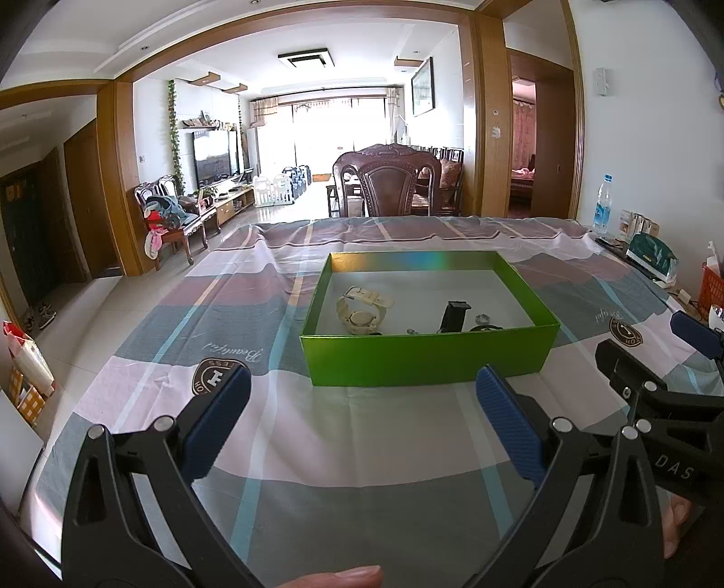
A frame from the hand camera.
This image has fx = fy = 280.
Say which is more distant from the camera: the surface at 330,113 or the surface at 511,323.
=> the surface at 330,113
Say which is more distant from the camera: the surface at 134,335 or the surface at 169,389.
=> the surface at 134,335
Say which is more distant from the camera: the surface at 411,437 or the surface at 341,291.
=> the surface at 341,291
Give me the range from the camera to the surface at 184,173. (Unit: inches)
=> 123.0 inches
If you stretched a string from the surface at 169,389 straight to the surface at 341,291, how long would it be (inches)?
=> 11.6 inches
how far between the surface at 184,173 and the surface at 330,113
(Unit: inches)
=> 126.4 inches
